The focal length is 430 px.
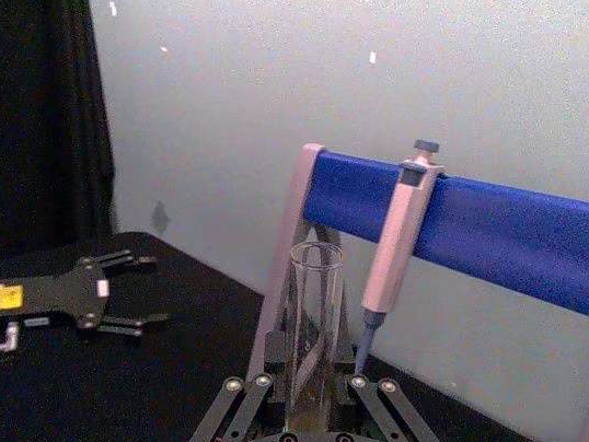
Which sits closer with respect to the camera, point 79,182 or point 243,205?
point 243,205

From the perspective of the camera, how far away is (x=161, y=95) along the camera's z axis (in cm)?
78.0

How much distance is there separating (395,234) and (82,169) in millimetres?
820

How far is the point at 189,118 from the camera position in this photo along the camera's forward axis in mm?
735

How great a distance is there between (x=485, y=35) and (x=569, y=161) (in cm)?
13.5

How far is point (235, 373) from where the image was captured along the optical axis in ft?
1.68

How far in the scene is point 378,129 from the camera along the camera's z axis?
48.9 centimetres

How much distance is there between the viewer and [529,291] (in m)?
0.29

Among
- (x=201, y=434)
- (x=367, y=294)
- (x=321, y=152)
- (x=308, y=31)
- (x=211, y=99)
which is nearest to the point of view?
(x=201, y=434)

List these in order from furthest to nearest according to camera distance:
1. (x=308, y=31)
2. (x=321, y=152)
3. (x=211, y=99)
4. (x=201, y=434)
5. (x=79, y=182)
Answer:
(x=79, y=182) > (x=211, y=99) > (x=308, y=31) > (x=321, y=152) > (x=201, y=434)

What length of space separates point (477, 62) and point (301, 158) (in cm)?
18.7

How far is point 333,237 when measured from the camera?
0.47m

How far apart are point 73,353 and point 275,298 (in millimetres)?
280

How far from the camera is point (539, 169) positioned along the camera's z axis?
0.38 meters

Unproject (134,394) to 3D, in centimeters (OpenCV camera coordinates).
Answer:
(-17.4, 18.8, 46.7)

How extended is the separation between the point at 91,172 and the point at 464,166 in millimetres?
806

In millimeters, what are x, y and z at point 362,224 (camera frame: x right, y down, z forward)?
(60, 3, 379)

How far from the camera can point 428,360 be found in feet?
1.66

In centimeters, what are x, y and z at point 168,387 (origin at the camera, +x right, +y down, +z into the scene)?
(-14.0, 18.5, 47.9)

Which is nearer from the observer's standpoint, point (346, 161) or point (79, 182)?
point (346, 161)

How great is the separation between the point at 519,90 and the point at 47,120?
0.90m

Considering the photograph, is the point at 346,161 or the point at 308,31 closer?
the point at 346,161

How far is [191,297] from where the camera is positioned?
0.67m
